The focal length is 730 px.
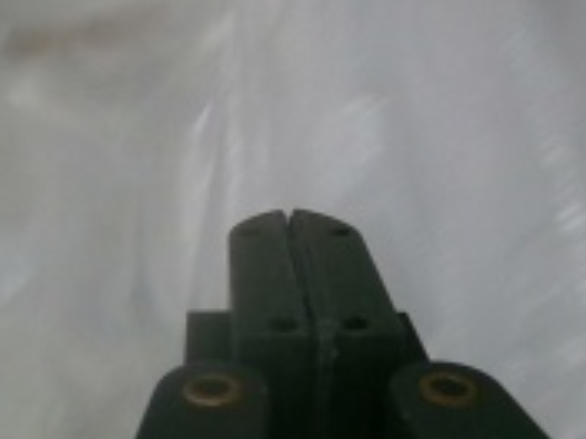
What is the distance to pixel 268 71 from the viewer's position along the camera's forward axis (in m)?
0.178

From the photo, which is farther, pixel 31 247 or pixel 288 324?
pixel 31 247

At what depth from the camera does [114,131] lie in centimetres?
16.4

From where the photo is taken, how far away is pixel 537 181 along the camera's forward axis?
0.600 ft

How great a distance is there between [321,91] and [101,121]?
54 mm

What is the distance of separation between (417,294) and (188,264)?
0.055 metres

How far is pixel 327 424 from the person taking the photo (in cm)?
8.0

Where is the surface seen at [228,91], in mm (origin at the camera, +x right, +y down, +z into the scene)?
(-16, -31, 174)

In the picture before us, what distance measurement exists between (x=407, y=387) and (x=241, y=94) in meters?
0.115

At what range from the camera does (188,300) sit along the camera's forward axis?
0.507 feet

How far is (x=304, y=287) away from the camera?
9.3cm

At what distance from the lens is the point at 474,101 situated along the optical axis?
18.6 cm

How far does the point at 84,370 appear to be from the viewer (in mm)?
142

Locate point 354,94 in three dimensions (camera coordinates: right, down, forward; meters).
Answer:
(0.015, -0.031, 0.182)

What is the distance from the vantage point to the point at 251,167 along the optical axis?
171mm

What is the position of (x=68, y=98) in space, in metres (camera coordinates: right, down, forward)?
(-0.052, -0.028, 0.162)

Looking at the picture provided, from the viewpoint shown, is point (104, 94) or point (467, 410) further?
point (104, 94)

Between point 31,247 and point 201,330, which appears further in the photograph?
point 31,247

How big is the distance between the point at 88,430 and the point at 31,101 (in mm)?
74

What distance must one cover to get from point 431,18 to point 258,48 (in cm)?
4.6

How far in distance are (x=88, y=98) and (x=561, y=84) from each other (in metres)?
0.118
